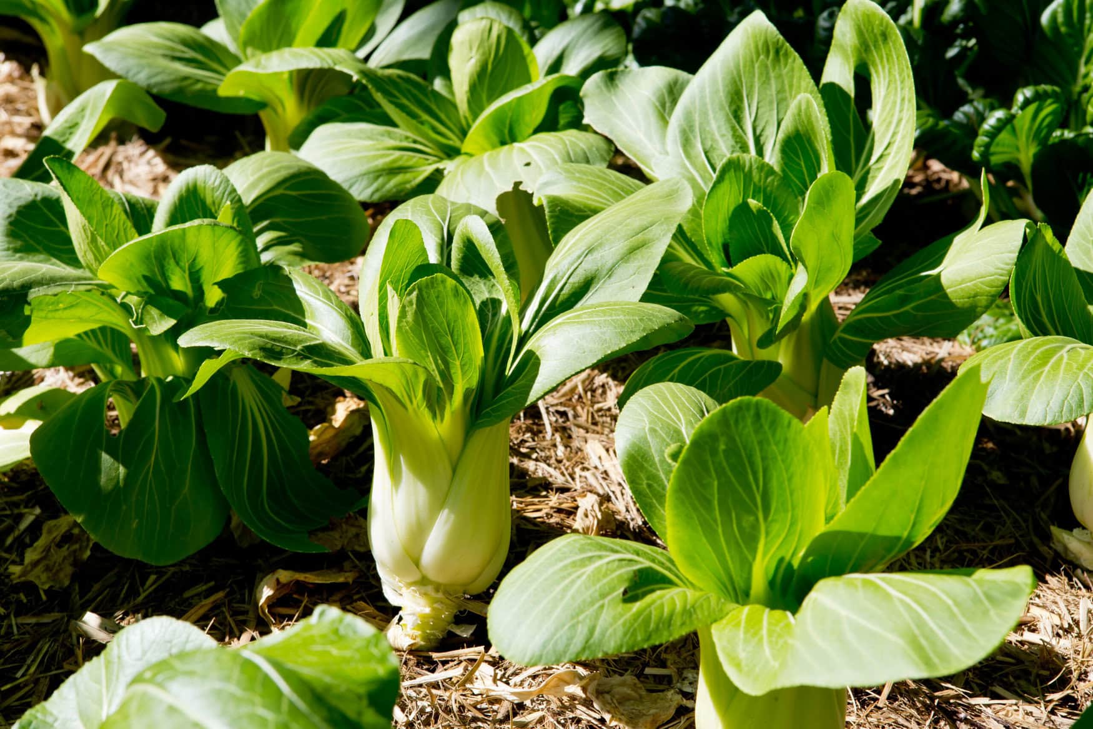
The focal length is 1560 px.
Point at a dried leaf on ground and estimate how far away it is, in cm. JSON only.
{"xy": [55, 554], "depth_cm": 82.2}
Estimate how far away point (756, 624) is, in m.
0.635
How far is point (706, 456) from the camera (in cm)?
62.7
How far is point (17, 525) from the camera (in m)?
0.845
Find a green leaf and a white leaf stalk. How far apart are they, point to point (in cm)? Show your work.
Green leaf: at (874, 629), depth ≈ 58.9 cm
White leaf stalk: at (436, 515), depth ≈ 75.7 cm
Difference across the image ≈ 17.9 cm
Depth difference = 75.7 − 58.9 = 16.8 cm
Total distance = √(difference across the image² + depth difference²) = √(17.9² + 16.8²) = 24.5 cm
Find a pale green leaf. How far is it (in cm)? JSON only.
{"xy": [594, 602], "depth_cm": 63.4}
